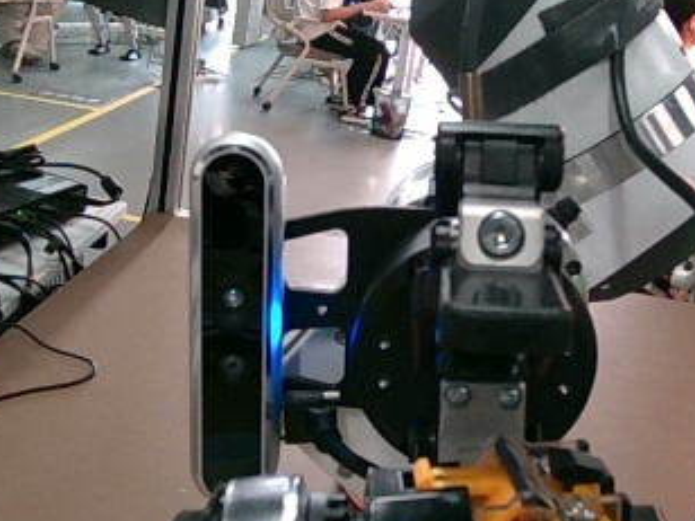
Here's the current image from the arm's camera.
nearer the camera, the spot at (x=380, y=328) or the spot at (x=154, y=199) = spot at (x=380, y=328)
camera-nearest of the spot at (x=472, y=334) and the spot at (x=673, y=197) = spot at (x=472, y=334)
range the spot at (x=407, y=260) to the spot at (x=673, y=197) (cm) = 14.5
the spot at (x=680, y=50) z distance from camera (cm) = 39.1
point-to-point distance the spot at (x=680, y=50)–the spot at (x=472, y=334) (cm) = 23.6
